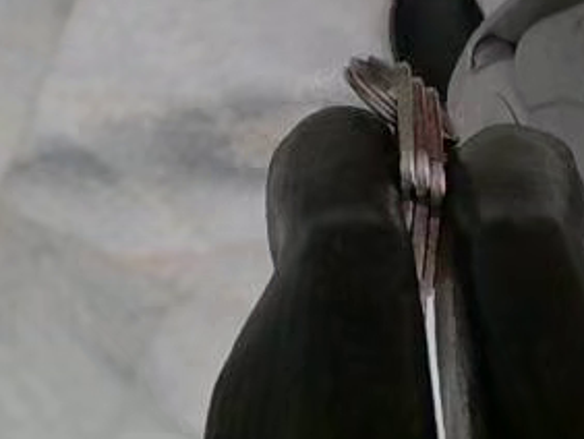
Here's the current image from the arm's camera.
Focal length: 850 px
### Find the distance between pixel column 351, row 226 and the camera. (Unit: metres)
0.075 meters

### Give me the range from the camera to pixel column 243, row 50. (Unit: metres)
0.617 meters

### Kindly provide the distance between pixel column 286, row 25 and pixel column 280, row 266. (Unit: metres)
0.549 meters

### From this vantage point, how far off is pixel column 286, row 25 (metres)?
0.606 meters

